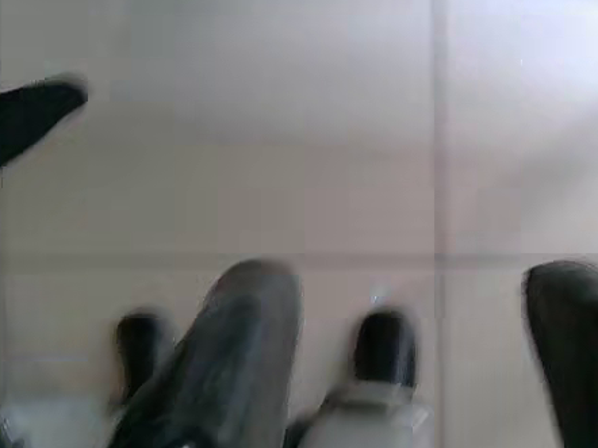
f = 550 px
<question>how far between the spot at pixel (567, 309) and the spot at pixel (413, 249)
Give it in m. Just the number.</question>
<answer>0.508</answer>
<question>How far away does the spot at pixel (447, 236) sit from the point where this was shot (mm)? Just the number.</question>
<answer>573</answer>
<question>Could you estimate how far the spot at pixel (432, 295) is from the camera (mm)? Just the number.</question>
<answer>567</answer>
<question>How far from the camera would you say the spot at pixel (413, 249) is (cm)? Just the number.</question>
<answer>57.9</answer>
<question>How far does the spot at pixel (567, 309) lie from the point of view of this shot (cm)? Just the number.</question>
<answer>7.9</answer>
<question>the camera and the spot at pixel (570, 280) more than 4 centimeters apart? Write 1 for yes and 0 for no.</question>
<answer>1</answer>
